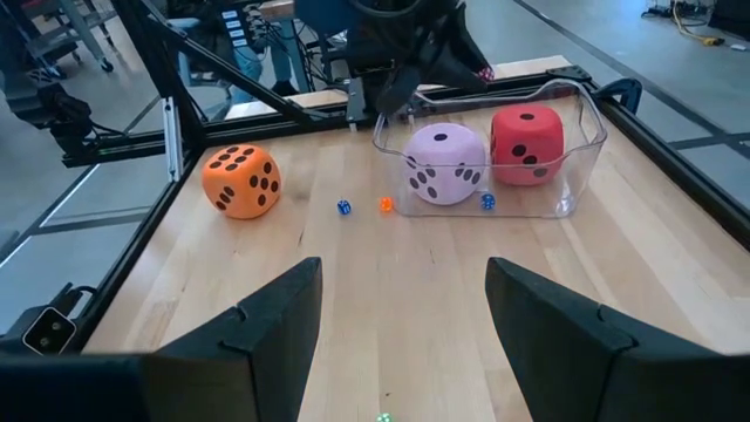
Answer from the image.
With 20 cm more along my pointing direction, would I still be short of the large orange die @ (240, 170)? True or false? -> True.
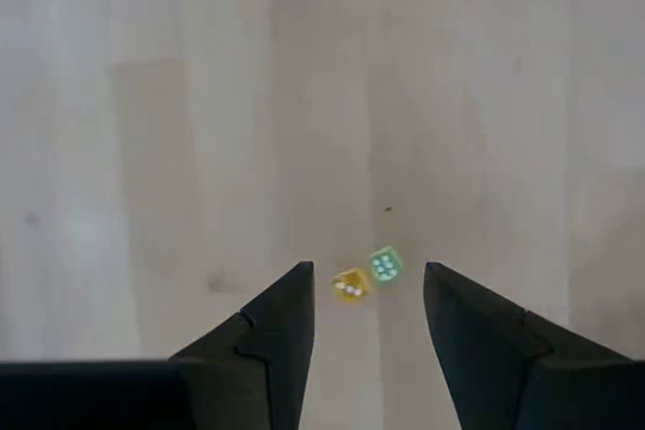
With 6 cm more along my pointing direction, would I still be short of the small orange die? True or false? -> True.
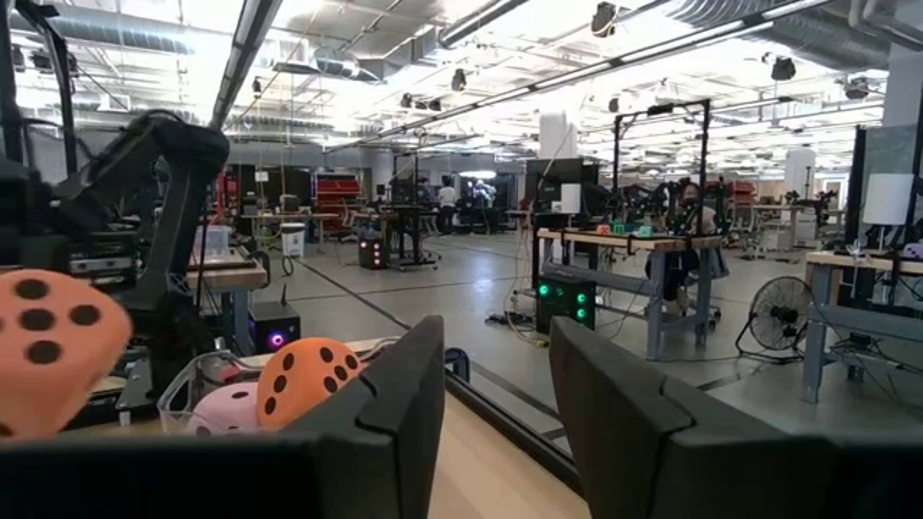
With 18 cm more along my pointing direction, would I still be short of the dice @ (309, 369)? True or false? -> True.
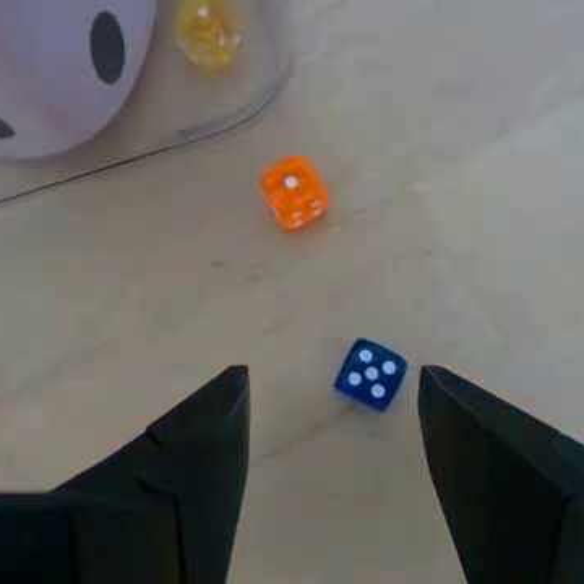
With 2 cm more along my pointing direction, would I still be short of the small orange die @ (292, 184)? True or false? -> True.
